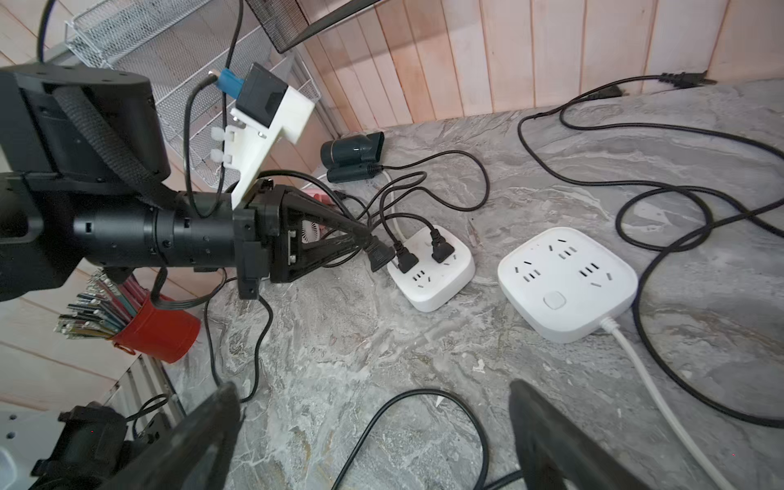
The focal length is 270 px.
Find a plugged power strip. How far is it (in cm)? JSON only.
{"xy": [434, 281], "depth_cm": 34.3}
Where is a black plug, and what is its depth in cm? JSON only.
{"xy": [442, 249], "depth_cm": 35.2}
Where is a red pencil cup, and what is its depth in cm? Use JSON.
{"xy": [161, 332], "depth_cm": 50.7}
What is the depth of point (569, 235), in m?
0.297
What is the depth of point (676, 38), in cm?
37.5
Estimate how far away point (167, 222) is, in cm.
19.6
